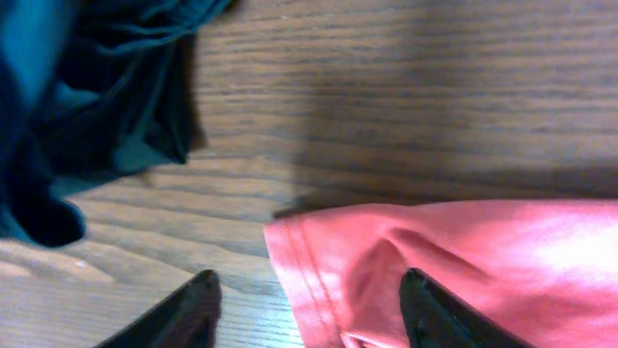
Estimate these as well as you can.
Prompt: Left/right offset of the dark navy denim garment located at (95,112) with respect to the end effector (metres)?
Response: Best guess: 0.085 meters left.

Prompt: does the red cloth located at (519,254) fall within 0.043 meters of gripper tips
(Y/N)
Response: N

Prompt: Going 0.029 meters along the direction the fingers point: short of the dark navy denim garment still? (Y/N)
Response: Y

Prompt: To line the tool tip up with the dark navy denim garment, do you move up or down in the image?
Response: Should be up.

